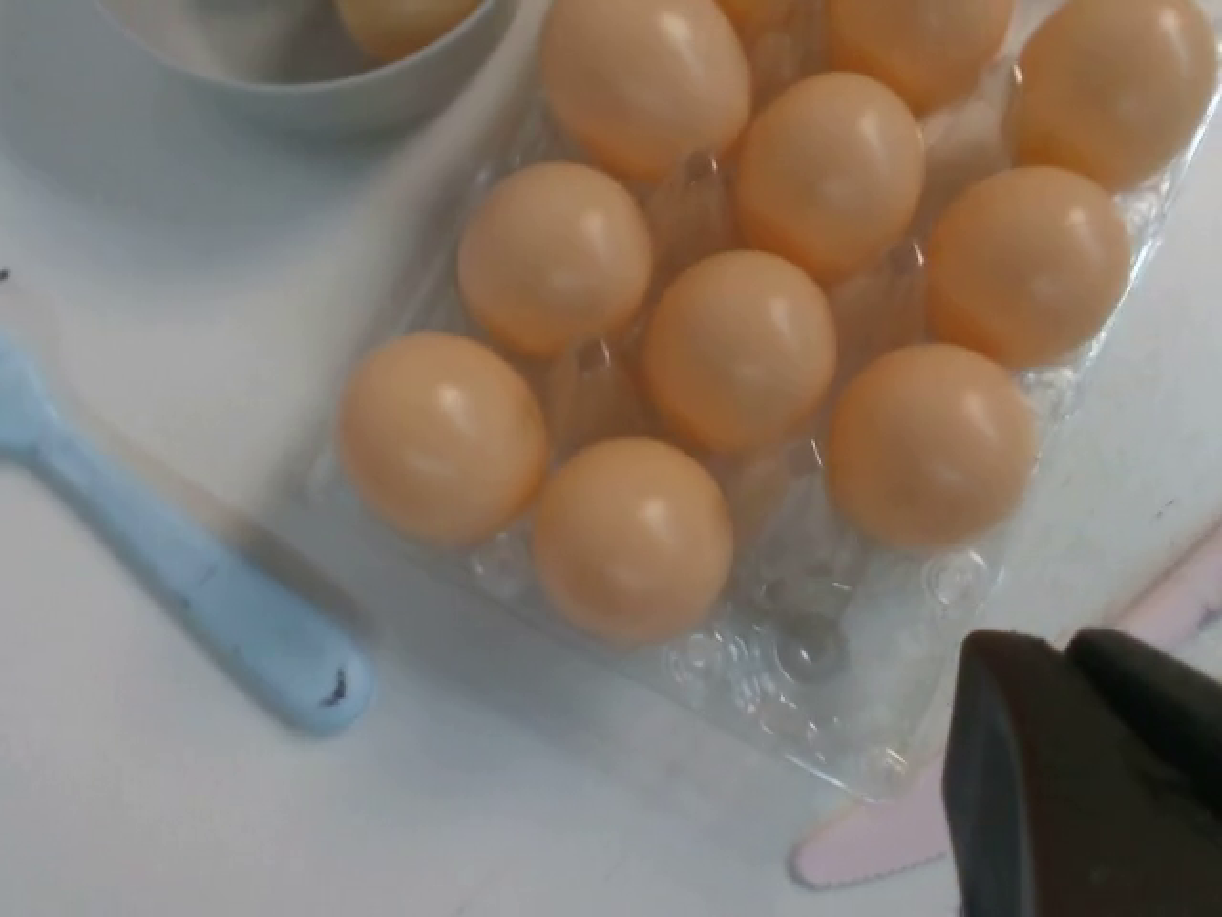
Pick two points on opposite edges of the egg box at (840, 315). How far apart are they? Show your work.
Actual size ≈ 17.2 cm
Endpoints: (485, 157), (1068, 416)
Apparent size = √((1068 - 485)² + (416 - 157)²) = 638 px
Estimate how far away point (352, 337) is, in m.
0.325
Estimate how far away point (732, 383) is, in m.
0.253
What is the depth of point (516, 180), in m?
0.268
